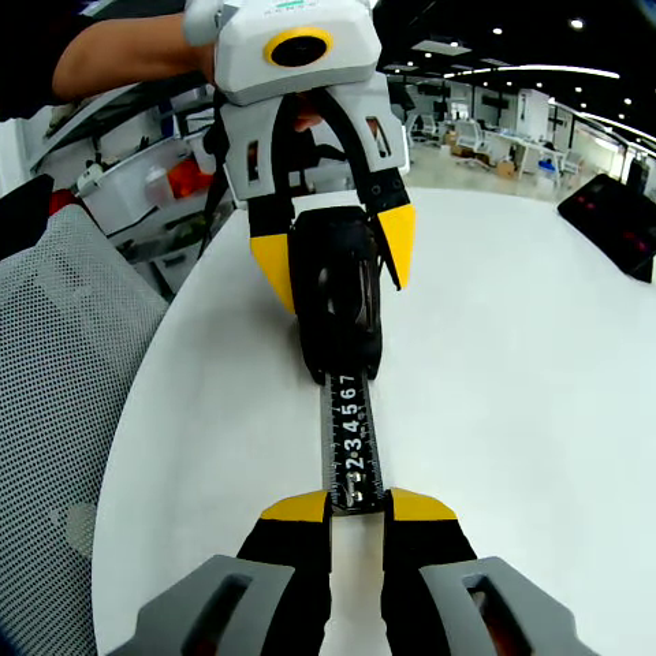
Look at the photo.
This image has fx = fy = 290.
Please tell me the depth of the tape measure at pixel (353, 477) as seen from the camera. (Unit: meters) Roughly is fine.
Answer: 0.12m
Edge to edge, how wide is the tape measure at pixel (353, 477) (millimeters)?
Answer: 24mm
